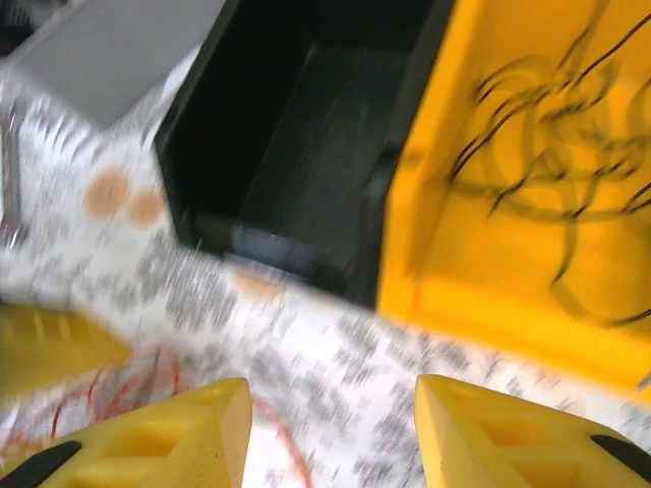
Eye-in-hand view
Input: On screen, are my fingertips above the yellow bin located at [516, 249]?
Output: No.
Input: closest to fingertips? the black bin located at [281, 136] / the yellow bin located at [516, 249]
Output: Between the black bin located at [281, 136] and the yellow bin located at [516, 249], the end effector is closest to the yellow bin.
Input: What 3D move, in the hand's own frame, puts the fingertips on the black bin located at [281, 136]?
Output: In gripper coordinates, the offset from the fingertips to the black bin located at [281, 136] is 3.1 cm left, 2.4 cm up and 20.1 cm forward.
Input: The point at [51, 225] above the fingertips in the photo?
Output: Yes.
